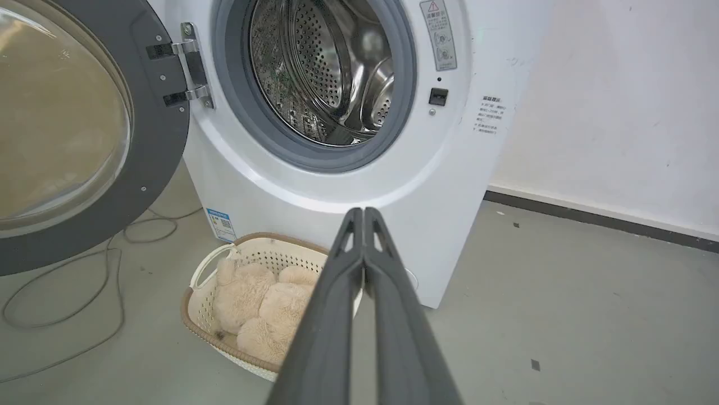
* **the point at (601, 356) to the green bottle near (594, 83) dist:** not in the image
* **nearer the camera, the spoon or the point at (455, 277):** spoon not visible
* **spatial distance the white wall near (618, 112) to the point at (305, 68):** 852 mm
* **measured depth of the point at (317, 60):** 761 mm
* **door pixel:** (84, 134)
* **depth of the point at (465, 370):** 543 mm
